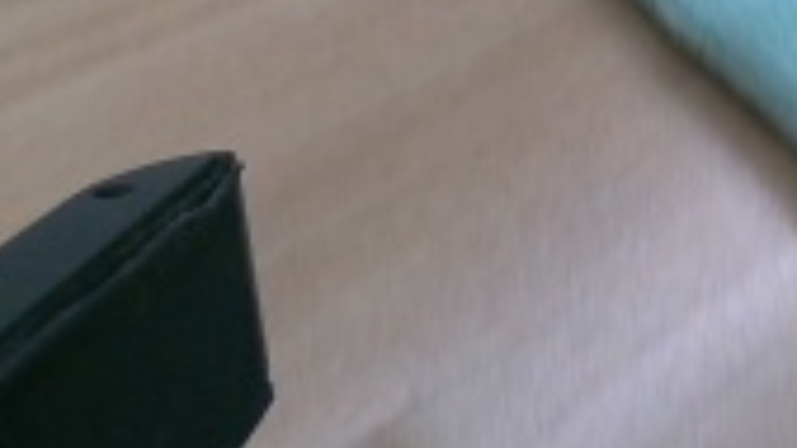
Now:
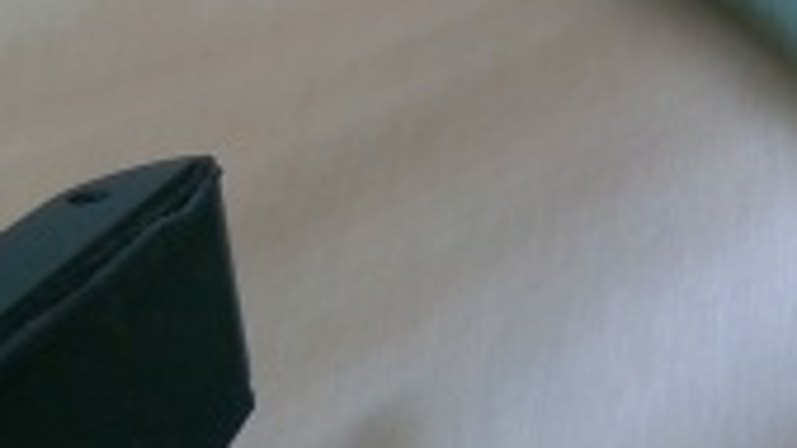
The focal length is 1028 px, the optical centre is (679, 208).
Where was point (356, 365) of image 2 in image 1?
[344, 177]
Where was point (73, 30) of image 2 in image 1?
out of view
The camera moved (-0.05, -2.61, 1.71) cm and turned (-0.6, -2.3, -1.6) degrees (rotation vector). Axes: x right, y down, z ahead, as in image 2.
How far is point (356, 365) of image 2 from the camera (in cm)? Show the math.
Match in image 1: (344, 177)
Lens distortion: small
Without the rotation = (344, 177) rotated by (0.6, 2.3, 1.6) degrees = (390, 158)
Shift in y = 158 - 365 = -207 px
Pixels from centre = 158 - 208 = -50 px
Depth = (focal length × move down - pixels from centre × move ahead) / shift = (1028 × (-2.61) - (-50) × 1.71) / (-207) = (-2683.08 - (-85.5)) / (-207) = -2597.58 / (-207) = 12.5 cm
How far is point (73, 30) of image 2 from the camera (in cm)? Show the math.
Match in image 1: out of view, so can't triangulate
Depth by eye ≈ 14.6 cm
